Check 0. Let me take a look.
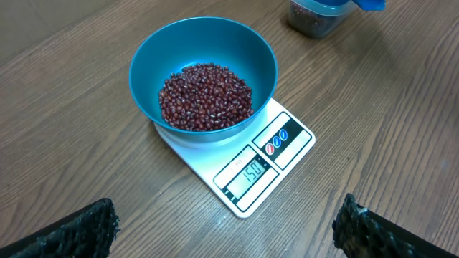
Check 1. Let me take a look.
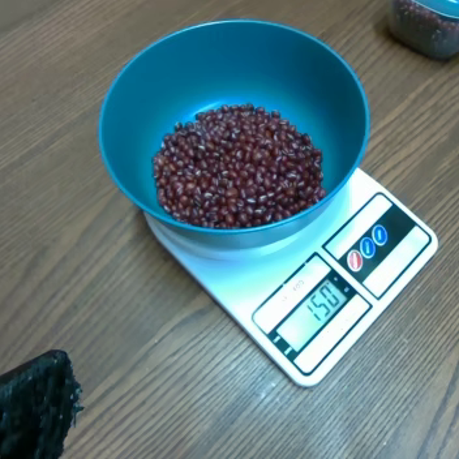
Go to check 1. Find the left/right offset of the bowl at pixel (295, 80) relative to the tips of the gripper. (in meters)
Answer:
Around 0.009 m to the right.
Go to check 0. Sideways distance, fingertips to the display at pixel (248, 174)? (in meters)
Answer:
About 0.022 m to the right.
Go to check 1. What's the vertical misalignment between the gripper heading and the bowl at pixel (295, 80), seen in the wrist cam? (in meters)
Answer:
Around 0.030 m up, I think.
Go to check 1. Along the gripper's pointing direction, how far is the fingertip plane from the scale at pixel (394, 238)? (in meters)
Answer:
About 0.212 m along the axis.
